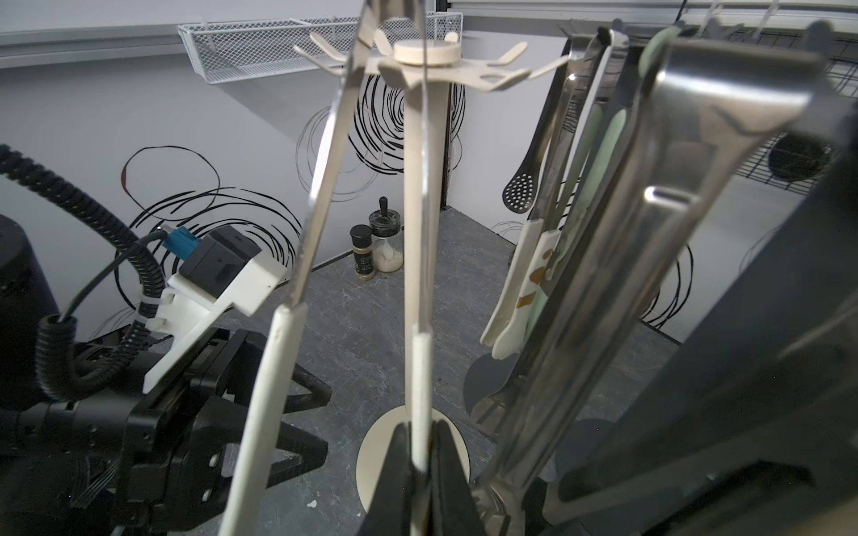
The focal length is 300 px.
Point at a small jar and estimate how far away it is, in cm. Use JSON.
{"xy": [362, 233], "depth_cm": 56.1}
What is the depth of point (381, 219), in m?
0.582
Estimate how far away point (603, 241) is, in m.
0.081
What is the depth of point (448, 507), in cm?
6.2
